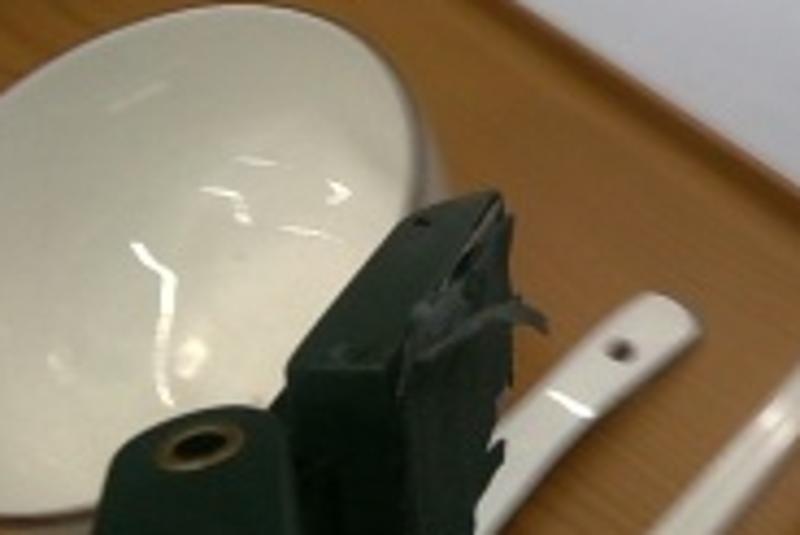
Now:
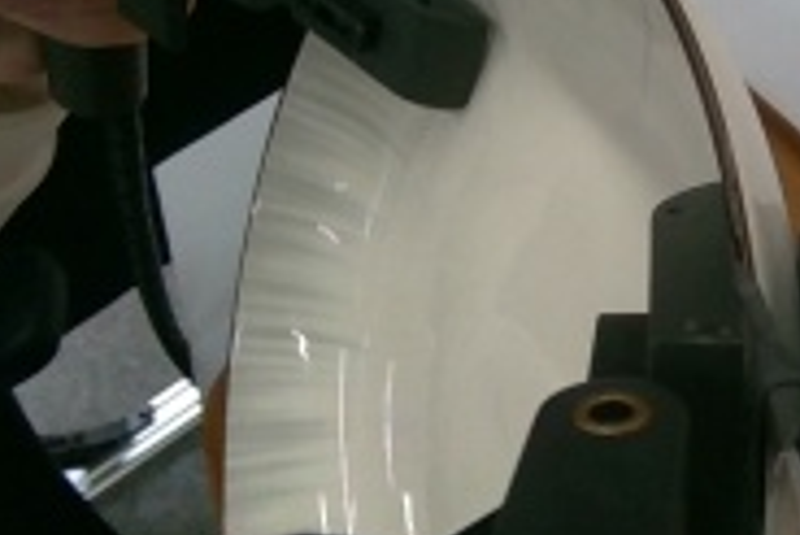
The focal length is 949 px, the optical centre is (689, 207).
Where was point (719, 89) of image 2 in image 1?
moved
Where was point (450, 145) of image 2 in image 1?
out of view
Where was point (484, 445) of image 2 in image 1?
out of view
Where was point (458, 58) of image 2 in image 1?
out of view
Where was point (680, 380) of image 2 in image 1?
on the gripper
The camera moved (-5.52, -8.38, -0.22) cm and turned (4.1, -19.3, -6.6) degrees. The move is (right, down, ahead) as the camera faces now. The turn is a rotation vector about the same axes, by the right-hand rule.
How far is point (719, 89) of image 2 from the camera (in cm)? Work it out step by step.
Same point in image 1: it moved, so can't triangulate
Estimated depth ≈ 10.5 cm
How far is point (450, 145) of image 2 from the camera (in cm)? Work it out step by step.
Same point in image 1: out of view, so can't triangulate
Estimated depth ≈ 20.0 cm
